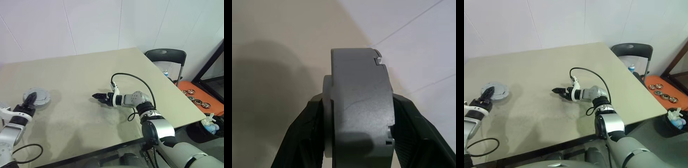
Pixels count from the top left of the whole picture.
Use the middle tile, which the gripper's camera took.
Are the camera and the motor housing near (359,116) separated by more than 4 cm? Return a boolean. true
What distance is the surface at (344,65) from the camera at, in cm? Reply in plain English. The surface at (344,65) appears at a camera distance of 7.9 cm.
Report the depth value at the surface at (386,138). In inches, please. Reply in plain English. The surface at (386,138) lies at roughly 2.5 in from the camera.
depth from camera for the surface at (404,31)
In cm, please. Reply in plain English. The camera sees the surface at (404,31) at a depth of 49.4 cm.
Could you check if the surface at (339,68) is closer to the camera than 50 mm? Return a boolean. false
